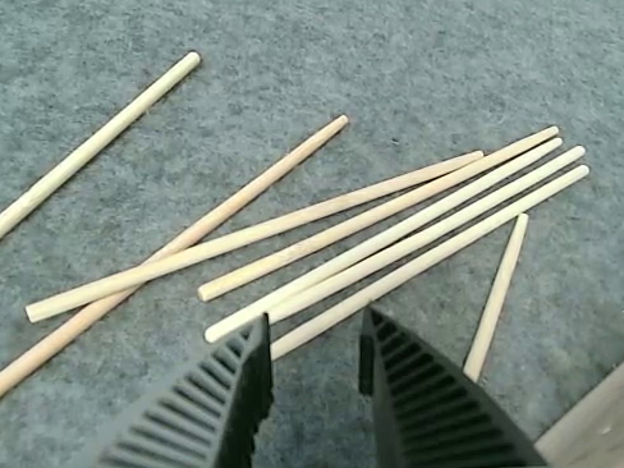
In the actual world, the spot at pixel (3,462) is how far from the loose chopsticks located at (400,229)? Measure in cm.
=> approx. 12.6 cm
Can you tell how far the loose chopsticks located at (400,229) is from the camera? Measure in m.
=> approx. 0.188 m
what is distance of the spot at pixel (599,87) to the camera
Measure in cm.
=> approx. 22.8 cm
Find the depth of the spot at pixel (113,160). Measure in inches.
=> approx. 7.2 in
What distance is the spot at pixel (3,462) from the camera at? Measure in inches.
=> approx. 5.6 in
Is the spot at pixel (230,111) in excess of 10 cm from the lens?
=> yes
